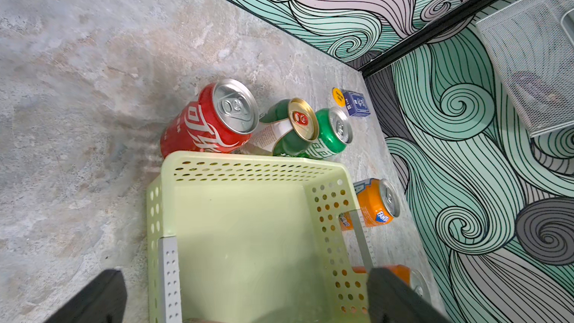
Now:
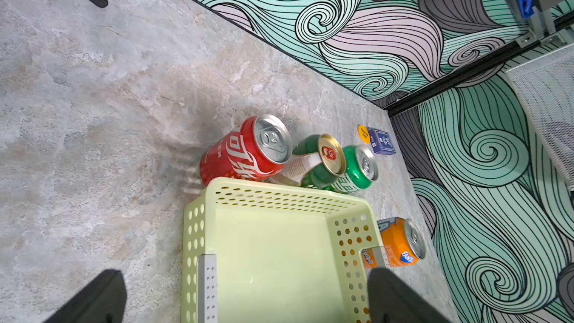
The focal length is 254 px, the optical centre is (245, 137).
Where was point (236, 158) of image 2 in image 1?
[196, 131]
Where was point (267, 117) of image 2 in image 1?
[228, 83]
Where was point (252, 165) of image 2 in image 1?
[214, 137]
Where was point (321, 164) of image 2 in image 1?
[293, 130]
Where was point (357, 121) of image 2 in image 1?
[332, 84]
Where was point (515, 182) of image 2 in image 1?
[481, 133]
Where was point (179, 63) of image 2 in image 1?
[128, 28]
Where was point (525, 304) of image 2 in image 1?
[487, 245]
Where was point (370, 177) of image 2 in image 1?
[345, 140]
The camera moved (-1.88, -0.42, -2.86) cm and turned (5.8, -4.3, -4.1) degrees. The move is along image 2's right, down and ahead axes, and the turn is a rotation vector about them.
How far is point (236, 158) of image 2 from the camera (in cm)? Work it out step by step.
Same point in image 1: (196, 131)
Lens distortion: small
Without the rotation = (196, 131) rotated by (-5.8, 4.3, 4.1) degrees = (215, 154)
Shift in x = 215 - 236 = -21 px
Pixels from centre = 215 - 245 = -30 px
Depth = (focal length * move right - pixels from centre * move ahead) / shift = (254 * (-1.88) - (-30) * (-2.86)) / (-21) = (-477.52 - 85.8) / (-21) = -563.32 / (-21) = 26.8 cm
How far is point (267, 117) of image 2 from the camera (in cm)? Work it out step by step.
Same point in image 1: (228, 83)
Lens distortion: small
Without the rotation = (228, 83) rotated by (-5.8, 4.3, 4.1) degrees = (250, 109)
Shift in x = 250 - 267 = -17 px
Pixels from centre = 250 - 245 = 5 px
Depth = (focal length * move right - pixels from centre * move ahead) / shift = (254 * (-1.88) - 5 * (-2.86)) / (-17) = (-477.52 - (-14.3)) / (-17) = -463.22 / (-17) = 27.2 cm
